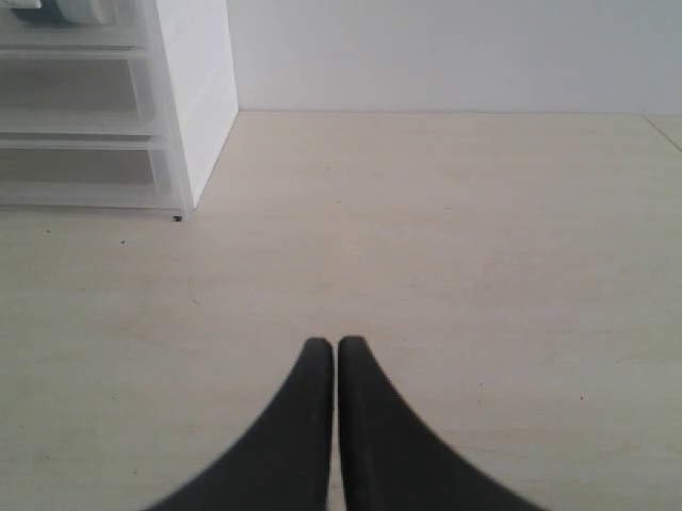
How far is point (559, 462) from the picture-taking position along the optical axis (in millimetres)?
283

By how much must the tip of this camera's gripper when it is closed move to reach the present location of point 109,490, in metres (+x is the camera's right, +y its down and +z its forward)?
(-0.117, 0.099, 0.150)

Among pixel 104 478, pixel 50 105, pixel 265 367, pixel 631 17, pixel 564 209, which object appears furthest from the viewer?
pixel 631 17

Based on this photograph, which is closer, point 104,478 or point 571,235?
point 104,478

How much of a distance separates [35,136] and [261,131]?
253mm

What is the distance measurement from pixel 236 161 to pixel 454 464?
20.63 inches

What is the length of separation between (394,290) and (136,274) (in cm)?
20.1

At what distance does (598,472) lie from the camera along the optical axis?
27.9cm

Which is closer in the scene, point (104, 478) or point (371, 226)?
point (104, 478)

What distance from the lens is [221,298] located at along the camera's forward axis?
38.8cm

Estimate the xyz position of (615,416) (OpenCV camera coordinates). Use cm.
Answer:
(16.0, 10.7, 30.7)

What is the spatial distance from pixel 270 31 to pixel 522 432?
50.7 centimetres

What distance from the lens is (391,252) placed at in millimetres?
434

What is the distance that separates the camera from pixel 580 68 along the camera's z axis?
634mm

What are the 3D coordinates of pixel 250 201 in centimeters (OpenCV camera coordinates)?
(-8.4, -3.0, 49.9)

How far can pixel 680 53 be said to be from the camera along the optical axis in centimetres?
61.8

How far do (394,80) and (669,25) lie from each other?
313 millimetres

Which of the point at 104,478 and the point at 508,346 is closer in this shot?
the point at 104,478

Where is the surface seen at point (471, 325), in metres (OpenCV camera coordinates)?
(0.092, 0.064, 0.366)

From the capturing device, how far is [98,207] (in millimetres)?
482

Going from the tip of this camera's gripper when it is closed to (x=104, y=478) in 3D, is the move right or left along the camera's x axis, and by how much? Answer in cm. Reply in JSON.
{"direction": "left", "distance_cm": 12.1}

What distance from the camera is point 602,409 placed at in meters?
0.311

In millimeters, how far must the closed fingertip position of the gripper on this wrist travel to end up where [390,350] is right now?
234

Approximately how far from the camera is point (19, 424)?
302 mm

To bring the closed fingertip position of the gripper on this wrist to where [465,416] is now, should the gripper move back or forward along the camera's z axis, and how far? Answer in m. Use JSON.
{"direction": "forward", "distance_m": 0.186}

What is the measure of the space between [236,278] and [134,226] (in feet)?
0.402

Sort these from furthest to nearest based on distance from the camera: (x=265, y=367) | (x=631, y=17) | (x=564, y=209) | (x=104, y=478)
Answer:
(x=631, y=17) → (x=564, y=209) → (x=265, y=367) → (x=104, y=478)
